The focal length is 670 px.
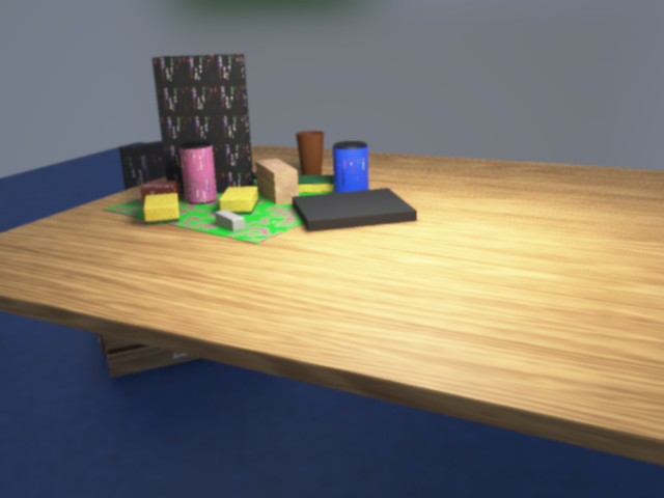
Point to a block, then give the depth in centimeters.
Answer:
(277, 181), 136.2 centimeters

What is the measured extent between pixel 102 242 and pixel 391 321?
603 mm

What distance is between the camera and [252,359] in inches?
31.31

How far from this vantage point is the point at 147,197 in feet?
4.390

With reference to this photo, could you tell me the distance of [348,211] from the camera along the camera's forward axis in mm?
1244

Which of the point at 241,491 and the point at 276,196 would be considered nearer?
the point at 276,196

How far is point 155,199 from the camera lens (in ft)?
4.334

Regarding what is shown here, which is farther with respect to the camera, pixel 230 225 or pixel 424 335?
pixel 230 225

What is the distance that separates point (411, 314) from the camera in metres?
0.869

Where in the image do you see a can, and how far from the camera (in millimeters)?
[198, 172], 1377 millimeters

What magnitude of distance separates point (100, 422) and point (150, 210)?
130.0cm

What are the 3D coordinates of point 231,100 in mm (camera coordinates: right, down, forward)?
(-211, -314, 1412)

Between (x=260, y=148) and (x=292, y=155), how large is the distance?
14.4 centimetres

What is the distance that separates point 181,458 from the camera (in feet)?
6.861

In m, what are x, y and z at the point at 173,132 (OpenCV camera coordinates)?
(-0.341, -0.252, 1.446)

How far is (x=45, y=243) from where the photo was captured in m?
1.201

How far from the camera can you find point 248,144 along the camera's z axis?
1469 millimetres

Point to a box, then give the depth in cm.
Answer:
(352,210), 125.0 cm

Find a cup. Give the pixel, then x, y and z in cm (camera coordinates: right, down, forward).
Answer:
(310, 151), at (-4.9, -22.5, 155.2)

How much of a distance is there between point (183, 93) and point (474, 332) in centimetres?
88.5

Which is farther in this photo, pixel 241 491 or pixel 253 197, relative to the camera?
pixel 241 491
